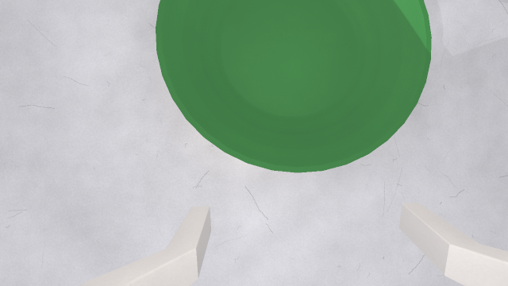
Do you know how far the fingertips are from the surface at column 59, row 265?
=> approximately 145 millimeters
Operator check: the surface at column 228, row 28 left or right of TCP?
=> left
need to line the fingers up with the surface at column 467, row 78, which way, left or right?
=> right
What vertical correction in the tool frame aligns the tool tip with the plate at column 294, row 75?
=> up 56 millimeters
Looking through the wrist camera, do I go up or down to face the surface at column 228, row 28 head-on?
=> up
What depth would a depth sensor at the camera report for the plate?
=> approximately 173 millimeters
